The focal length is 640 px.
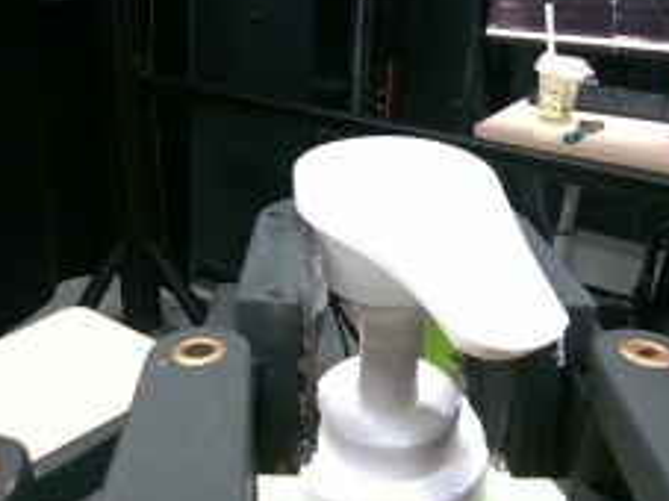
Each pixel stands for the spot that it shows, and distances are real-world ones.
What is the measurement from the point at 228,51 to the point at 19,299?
2.794ft

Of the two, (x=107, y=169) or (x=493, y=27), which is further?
(x=107, y=169)

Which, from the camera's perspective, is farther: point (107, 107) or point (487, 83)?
point (487, 83)

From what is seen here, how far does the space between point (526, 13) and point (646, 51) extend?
0.279m

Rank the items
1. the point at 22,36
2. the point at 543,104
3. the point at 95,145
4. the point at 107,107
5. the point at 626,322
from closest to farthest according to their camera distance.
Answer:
the point at 543,104 → the point at 22,36 → the point at 107,107 → the point at 95,145 → the point at 626,322

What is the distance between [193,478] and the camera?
0.054 metres

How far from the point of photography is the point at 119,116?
155.7 centimetres

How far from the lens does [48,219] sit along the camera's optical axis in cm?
168.5

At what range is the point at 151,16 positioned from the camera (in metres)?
1.525

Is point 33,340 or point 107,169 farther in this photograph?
point 107,169

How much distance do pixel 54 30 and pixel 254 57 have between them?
49.3 cm

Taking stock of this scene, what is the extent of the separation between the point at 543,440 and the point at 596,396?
13 millimetres

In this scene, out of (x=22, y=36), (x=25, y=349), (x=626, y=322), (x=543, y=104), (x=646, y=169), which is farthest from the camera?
(x=626, y=322)

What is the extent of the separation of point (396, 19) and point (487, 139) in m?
1.093

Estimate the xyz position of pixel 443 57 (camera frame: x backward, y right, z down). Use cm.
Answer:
(-197.8, 34.2, -60.7)

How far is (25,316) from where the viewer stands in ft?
5.598

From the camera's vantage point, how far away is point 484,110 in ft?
5.944

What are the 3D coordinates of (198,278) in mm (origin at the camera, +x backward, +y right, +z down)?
(-2017, -425, 85)

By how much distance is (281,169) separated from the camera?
1740 mm

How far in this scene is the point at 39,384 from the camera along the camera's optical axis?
67.5 centimetres

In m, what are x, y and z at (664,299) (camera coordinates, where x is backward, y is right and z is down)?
(-1.210, 0.620, 0.090)

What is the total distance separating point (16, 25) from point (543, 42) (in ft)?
3.996

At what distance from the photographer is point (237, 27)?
5.397 ft
